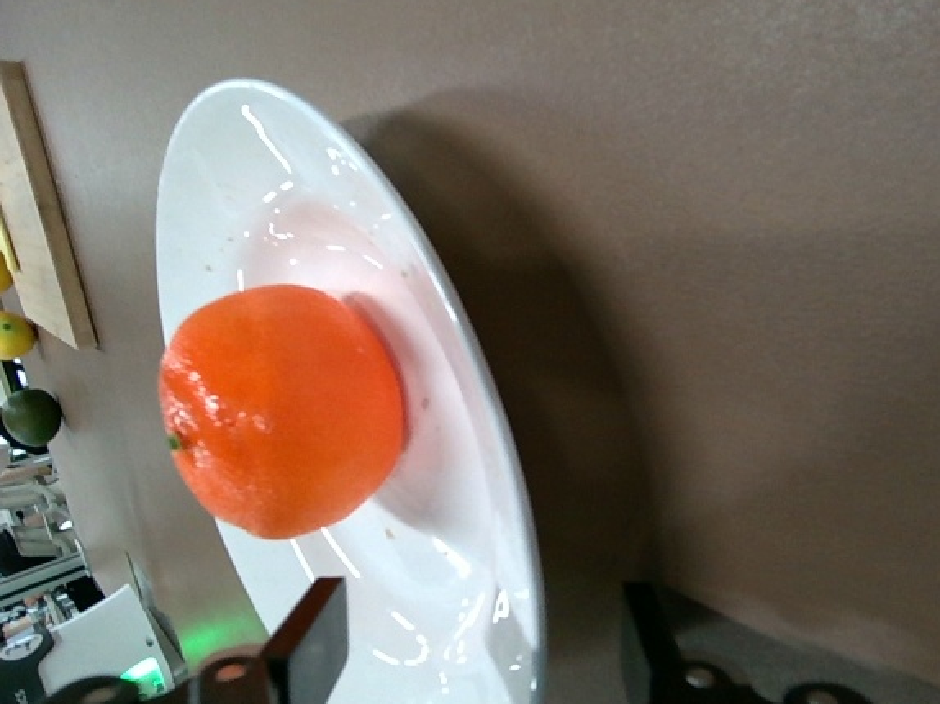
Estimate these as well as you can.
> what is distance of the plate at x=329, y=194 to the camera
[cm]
18.1
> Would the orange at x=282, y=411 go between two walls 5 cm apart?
no
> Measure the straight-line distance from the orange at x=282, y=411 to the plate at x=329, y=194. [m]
0.063
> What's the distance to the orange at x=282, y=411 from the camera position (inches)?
6.6
